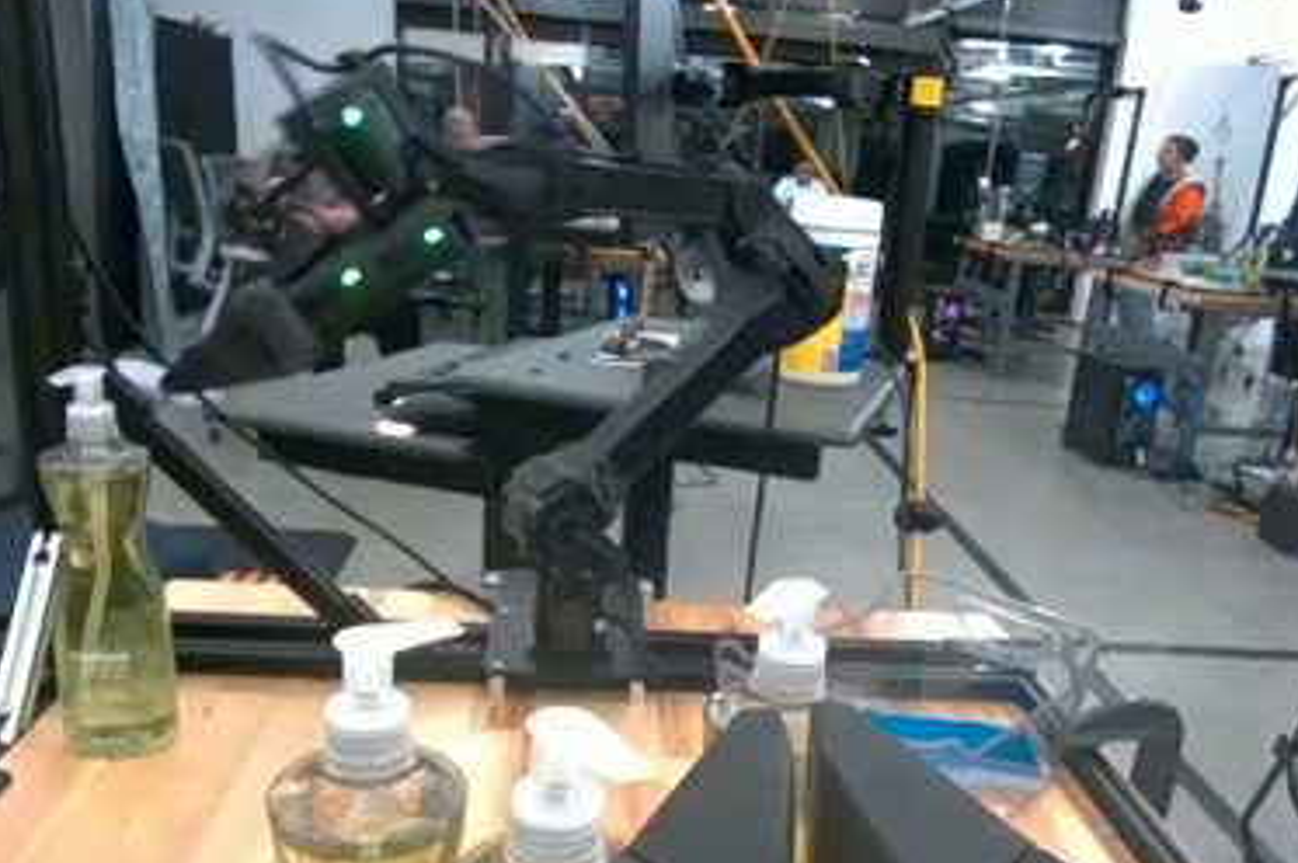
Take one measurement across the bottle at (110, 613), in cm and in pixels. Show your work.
Actual span ~ 25.1 cm
Edge pixels: (90, 365), (123, 757)
Span in the image = sqrt((123 - 90)**2 + (757 - 365)**2) = 393 px
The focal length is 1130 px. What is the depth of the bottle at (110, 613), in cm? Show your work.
Depth = focal length * actual span / span in the image = 1130 * 25.1 / 393 = 72.2 cm
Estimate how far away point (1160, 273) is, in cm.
535.7
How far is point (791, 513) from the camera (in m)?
4.074
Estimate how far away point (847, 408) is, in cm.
123.5
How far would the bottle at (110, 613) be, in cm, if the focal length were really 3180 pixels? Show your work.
Depth = focal length * actual span / span in the image = 3180 * 25.1 / 393 = 203.1 cm
